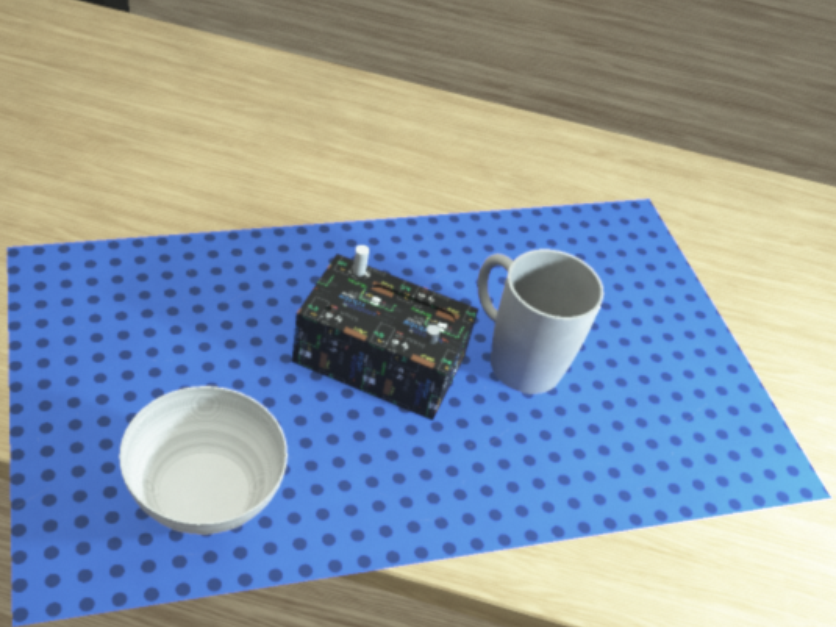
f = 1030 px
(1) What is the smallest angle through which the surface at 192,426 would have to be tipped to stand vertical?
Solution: 33 degrees
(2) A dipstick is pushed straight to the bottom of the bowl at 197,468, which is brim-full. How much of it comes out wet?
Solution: 5.1 cm
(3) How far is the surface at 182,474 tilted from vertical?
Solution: 90 degrees
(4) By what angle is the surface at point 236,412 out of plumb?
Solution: 20 degrees
